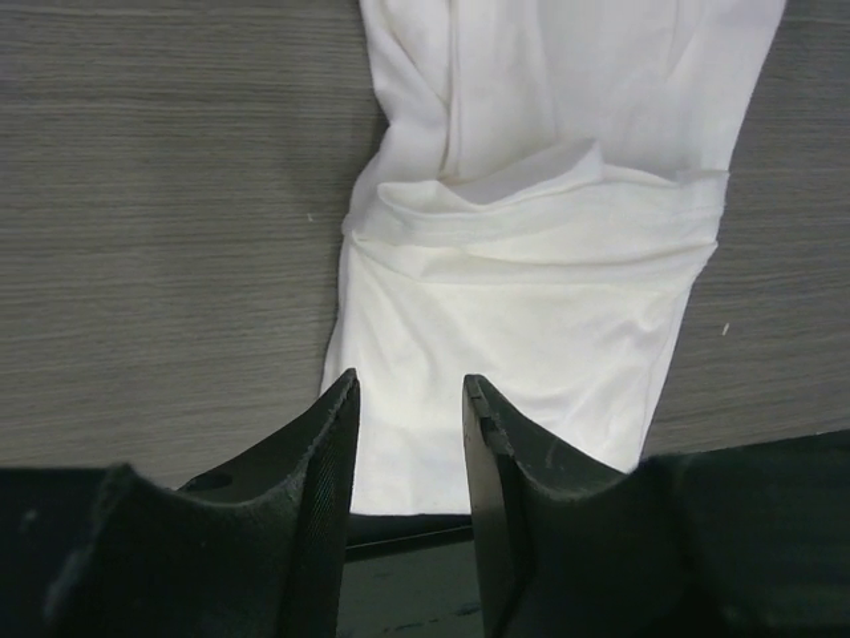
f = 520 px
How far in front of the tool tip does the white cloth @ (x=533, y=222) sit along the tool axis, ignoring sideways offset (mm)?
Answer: Roughly 96 millimeters.
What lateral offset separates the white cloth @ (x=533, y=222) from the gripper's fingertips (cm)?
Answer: It's 5 centimeters right.
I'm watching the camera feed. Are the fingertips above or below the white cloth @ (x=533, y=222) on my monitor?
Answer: The fingertips appear below the white cloth @ (x=533, y=222) in the image.
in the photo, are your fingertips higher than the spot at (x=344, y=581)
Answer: Yes.
